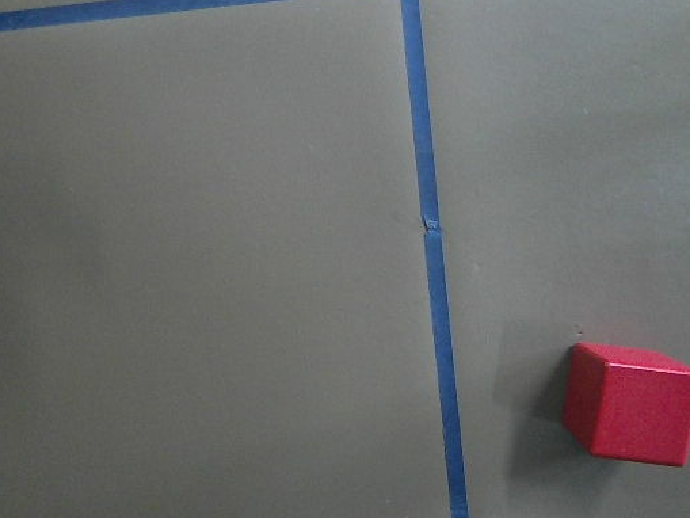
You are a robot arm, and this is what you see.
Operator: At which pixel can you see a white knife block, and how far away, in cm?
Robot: I don't see the white knife block anywhere in the frame.
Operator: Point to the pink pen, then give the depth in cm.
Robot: I don't see any pink pen in this image.
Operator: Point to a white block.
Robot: I can't spot any white block.
